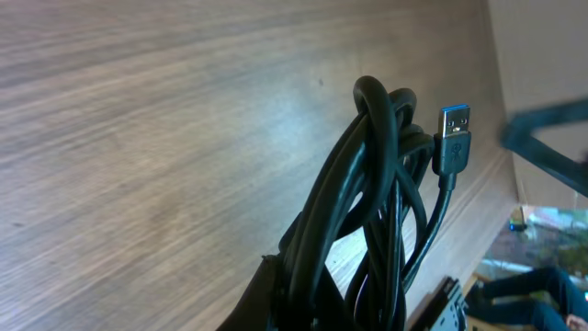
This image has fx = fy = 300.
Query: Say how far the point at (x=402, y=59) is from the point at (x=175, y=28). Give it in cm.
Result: 34.5 cm
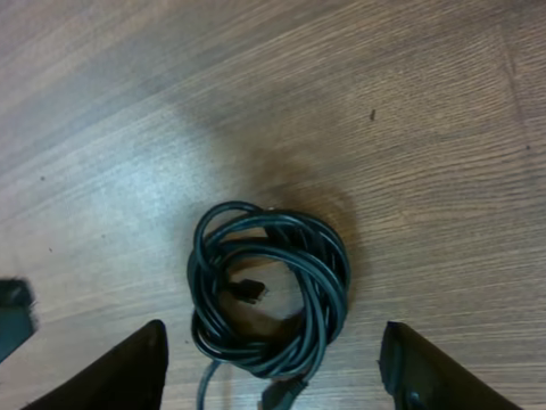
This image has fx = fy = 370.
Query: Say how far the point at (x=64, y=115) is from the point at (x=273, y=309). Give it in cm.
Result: 24.8 cm
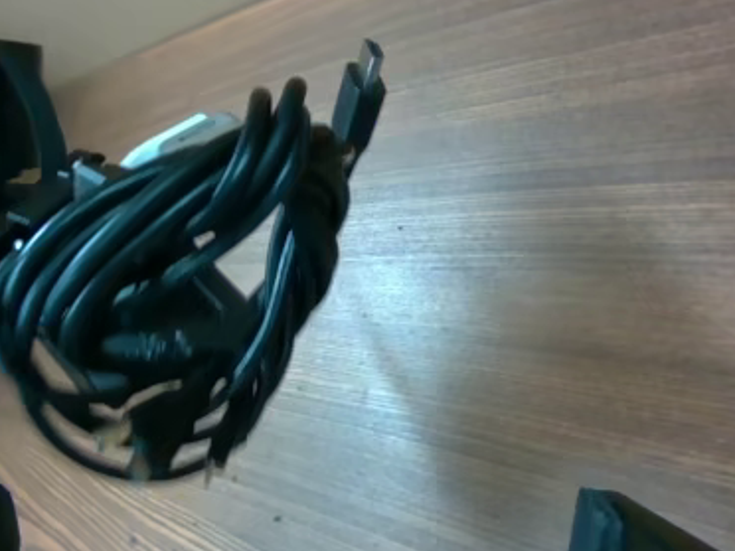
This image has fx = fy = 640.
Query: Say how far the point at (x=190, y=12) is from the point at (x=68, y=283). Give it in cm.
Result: 62.0 cm
